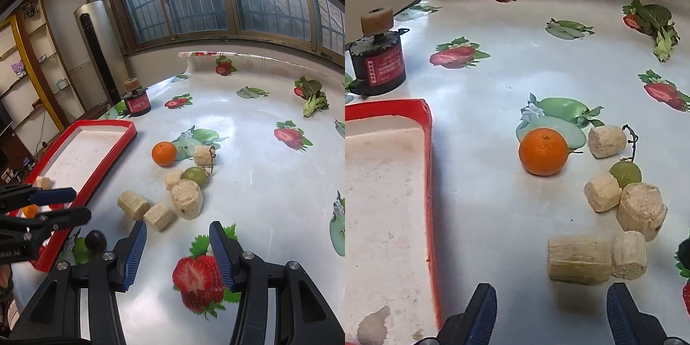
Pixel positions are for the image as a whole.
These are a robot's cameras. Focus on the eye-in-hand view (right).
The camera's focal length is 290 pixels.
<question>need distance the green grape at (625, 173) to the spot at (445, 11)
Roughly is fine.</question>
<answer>17 in</answer>
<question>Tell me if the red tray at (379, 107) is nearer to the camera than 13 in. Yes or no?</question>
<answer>Yes</answer>
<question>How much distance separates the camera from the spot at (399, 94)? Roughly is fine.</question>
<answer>11 in</answer>
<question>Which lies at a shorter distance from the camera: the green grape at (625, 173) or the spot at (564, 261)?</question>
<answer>The spot at (564, 261)</answer>
